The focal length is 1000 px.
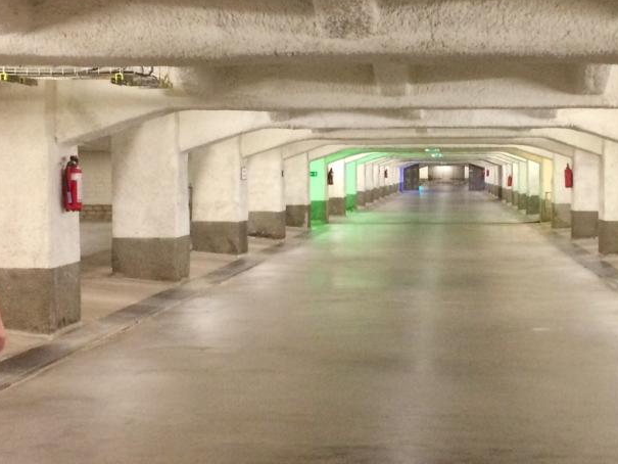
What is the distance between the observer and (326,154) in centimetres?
3144

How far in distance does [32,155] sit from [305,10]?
5582 mm

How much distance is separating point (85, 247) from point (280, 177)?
17.1 feet

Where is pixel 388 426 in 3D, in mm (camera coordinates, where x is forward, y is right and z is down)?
(6827, 548, 1329)

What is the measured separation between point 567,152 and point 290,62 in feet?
63.3

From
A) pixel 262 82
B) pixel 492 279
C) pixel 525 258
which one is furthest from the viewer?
pixel 525 258

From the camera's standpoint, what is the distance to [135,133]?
16.0 meters

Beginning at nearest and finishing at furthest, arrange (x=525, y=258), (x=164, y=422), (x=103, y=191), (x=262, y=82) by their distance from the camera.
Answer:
1. (x=164, y=422)
2. (x=262, y=82)
3. (x=525, y=258)
4. (x=103, y=191)

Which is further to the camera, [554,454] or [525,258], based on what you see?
[525,258]

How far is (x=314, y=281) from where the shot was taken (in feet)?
52.5

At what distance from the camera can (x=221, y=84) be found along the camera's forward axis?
11350 mm

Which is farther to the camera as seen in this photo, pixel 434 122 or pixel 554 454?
pixel 434 122

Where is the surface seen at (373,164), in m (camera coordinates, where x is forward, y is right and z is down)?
(52.72, 3.43, -3.61)

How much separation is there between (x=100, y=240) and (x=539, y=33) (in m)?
19.9

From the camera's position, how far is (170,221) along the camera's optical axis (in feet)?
52.6

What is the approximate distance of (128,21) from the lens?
21.3ft

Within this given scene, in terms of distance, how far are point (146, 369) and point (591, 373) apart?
3.96m

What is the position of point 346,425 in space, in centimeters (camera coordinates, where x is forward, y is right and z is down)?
(689, 26, 133)

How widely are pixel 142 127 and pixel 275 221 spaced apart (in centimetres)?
954

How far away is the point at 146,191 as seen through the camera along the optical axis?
16098mm

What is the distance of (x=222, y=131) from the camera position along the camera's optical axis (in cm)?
1583

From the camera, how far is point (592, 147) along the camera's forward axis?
20159mm

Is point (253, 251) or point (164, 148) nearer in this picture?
point (164, 148)
